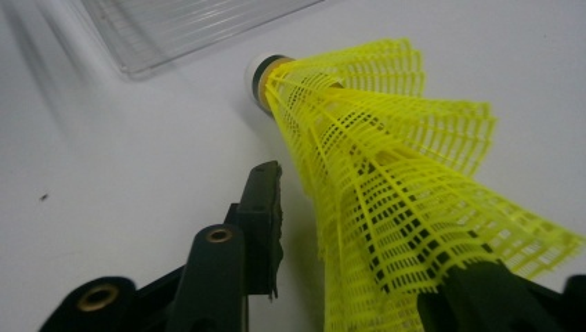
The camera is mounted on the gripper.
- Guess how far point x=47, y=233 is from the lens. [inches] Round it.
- 5 inches
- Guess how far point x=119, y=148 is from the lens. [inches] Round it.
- 6 inches
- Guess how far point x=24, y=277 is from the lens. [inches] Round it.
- 4 inches
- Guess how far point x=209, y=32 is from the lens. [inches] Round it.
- 8 inches
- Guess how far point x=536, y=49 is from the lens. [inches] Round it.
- 8 inches
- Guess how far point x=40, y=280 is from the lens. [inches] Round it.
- 4 inches
